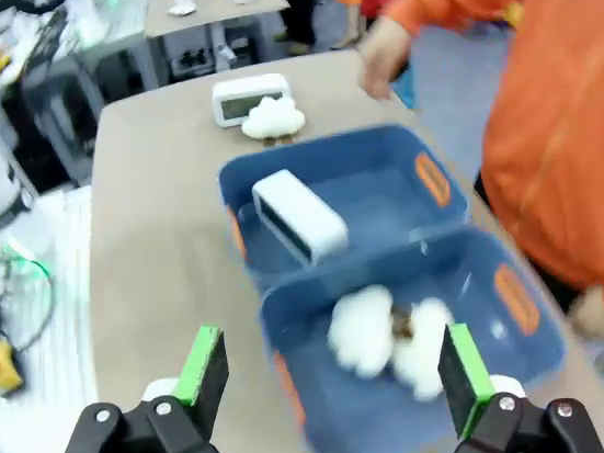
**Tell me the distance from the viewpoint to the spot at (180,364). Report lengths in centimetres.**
43.7 cm

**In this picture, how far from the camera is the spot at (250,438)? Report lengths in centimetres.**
37.9 cm

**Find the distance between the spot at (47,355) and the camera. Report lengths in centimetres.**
60.0 cm

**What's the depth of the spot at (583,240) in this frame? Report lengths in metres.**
0.438 m

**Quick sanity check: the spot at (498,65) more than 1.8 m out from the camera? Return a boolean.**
True

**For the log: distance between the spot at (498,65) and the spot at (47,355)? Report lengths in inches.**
118.7 in

